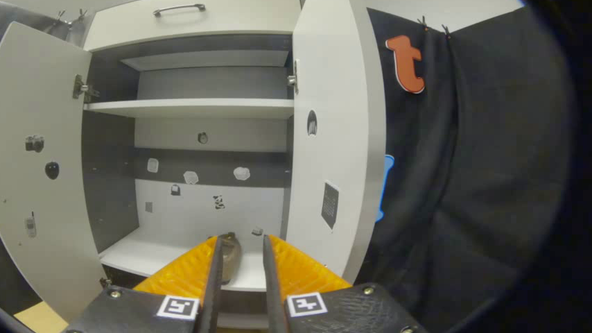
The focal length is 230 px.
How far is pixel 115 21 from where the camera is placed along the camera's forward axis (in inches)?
10.28

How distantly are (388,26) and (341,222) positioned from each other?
924 mm

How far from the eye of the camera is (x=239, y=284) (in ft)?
1.414

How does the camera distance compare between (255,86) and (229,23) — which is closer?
(229,23)

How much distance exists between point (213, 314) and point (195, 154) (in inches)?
24.37

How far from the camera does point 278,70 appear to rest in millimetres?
622

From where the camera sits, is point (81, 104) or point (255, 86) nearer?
point (81, 104)

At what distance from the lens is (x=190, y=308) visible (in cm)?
5.9

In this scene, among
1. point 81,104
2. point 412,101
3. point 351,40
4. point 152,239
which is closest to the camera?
point 351,40

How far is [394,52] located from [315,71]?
2.222 feet

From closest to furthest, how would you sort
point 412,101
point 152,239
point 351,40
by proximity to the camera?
point 351,40
point 152,239
point 412,101

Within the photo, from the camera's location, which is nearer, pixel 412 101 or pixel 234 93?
pixel 234 93

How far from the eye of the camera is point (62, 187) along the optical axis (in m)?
0.246

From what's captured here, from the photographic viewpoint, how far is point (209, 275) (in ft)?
0.305

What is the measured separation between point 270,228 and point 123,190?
48.0 cm

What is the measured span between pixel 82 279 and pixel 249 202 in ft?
1.768

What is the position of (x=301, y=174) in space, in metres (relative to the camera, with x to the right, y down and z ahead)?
(0.008, 0.013, 0.319)

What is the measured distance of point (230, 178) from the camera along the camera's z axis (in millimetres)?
642

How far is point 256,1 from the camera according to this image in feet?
1.064

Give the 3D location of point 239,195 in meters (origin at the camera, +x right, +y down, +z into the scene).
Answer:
(-0.168, 0.104, 0.654)

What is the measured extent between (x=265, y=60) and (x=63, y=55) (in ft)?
1.652

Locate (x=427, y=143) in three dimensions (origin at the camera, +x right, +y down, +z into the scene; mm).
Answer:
(517, -80, 754)

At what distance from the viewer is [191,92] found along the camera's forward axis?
0.583 metres
